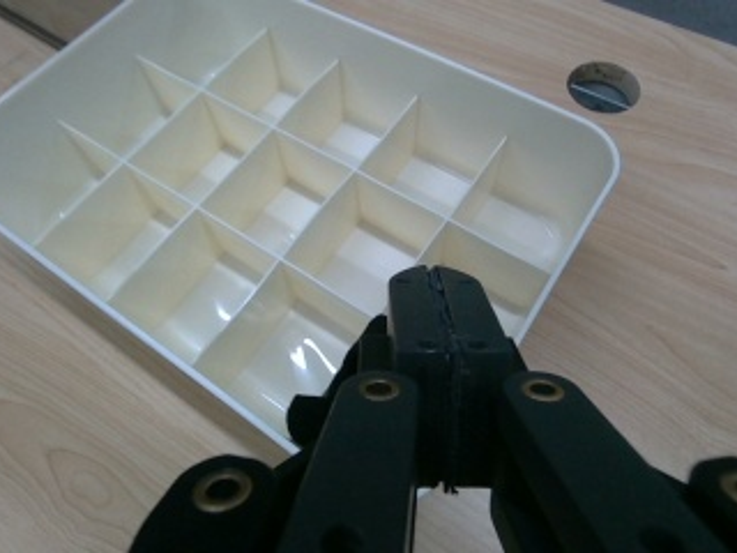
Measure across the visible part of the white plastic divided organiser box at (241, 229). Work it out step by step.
Actual size: about 21.5 cm
Edges: (154, 346), (386, 36)
Apparent size = sqrt((386 - 154)^2 + (346 - 36)^2) = 387 px
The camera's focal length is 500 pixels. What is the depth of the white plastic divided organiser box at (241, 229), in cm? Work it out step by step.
Depth = focal length * actual size / apparent size = 500 * 21.5 / 387 = 27.8 cm
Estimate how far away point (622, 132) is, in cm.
33.3
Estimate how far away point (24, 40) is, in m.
0.40
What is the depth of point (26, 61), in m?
0.39
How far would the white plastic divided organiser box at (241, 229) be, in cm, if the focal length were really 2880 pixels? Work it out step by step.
Depth = focal length * actual size / apparent size = 2880 * 21.5 / 387 = 160.0 cm
